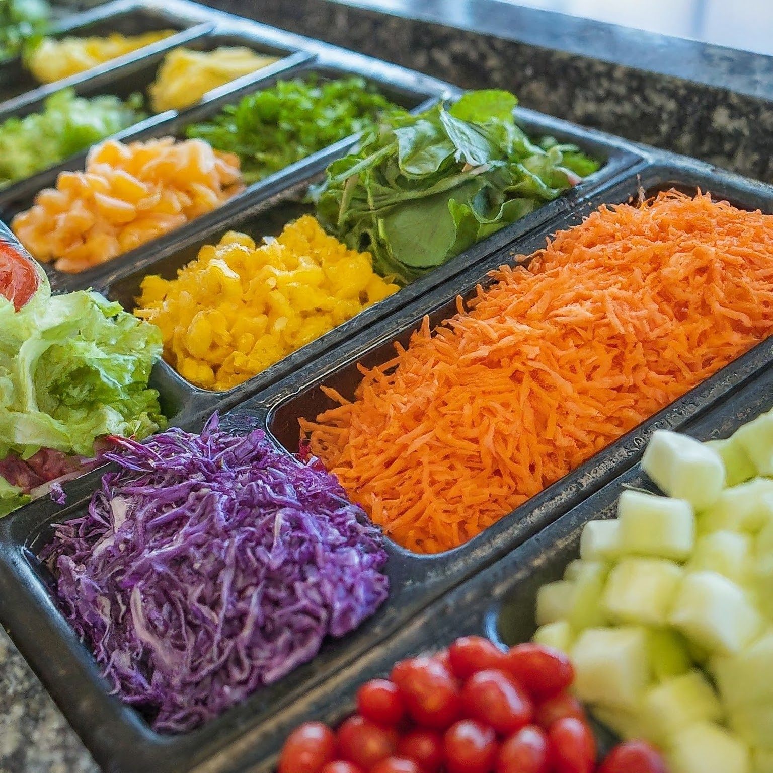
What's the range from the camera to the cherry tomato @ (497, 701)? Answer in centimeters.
39.6 centimeters
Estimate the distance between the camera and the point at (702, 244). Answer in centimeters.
54.3 centimeters
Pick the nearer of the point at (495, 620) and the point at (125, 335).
The point at (495, 620)
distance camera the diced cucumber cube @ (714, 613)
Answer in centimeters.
40.0 centimeters
